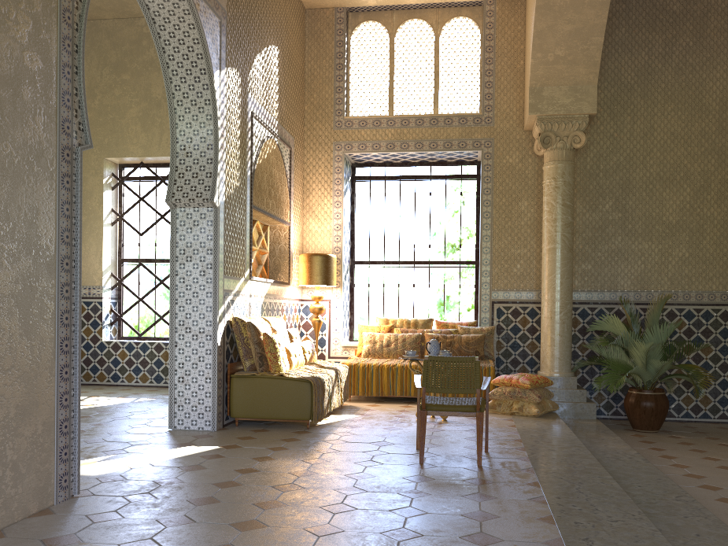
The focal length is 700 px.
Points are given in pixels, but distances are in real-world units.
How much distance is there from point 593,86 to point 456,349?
5.41 metres

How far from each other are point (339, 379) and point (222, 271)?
9.25 feet

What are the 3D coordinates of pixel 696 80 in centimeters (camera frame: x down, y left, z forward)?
(-369, -640, 1368)

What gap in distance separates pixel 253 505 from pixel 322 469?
59.2 inches

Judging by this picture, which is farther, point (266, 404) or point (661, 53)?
point (661, 53)

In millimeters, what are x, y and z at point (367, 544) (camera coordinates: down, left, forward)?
(1959, -28, 4900)

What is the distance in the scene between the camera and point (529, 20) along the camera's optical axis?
13290 mm

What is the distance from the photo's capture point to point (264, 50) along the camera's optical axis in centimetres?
1202

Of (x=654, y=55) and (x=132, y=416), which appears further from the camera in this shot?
(x=654, y=55)

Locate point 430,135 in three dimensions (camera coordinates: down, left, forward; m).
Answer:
(-2.78, -1.34, 14.38)

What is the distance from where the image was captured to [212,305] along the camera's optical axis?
9.63 metres

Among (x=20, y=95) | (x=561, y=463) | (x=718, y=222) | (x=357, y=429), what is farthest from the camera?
(x=718, y=222)

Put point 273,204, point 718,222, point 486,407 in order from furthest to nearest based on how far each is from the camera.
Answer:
1. point 718,222
2. point 273,204
3. point 486,407

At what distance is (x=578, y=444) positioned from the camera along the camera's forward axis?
8906 millimetres

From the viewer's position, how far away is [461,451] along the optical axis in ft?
27.3

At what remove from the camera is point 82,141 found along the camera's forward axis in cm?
640

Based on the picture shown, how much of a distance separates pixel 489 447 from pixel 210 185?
5097 mm

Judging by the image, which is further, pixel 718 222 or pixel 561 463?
pixel 718 222

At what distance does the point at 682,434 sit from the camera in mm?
11893

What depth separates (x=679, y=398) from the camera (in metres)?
13.4

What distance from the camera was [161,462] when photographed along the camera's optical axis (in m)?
7.52

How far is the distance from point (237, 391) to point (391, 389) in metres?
3.78

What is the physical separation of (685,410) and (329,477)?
30.1 ft
